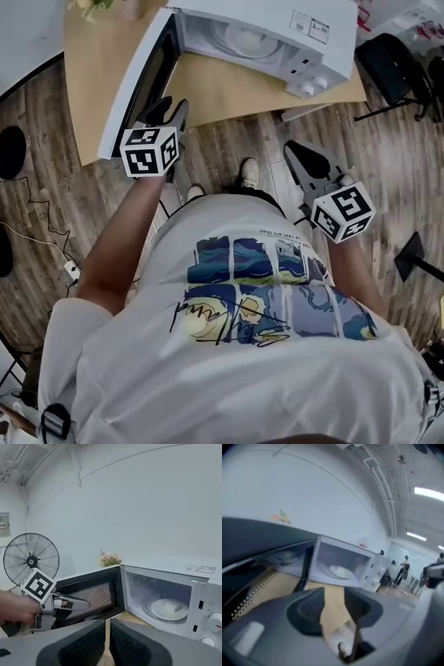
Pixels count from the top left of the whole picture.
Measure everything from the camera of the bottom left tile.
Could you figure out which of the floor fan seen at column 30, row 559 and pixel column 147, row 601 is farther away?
The floor fan seen at column 30, row 559

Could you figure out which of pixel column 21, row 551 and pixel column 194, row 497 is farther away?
Pixel column 21, row 551

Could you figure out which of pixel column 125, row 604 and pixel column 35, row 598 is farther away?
Pixel column 125, row 604

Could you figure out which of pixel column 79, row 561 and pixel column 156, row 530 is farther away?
Pixel column 79, row 561

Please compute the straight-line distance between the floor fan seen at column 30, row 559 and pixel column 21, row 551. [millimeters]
About 167 mm

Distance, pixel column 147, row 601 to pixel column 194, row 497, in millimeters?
About 1068 mm

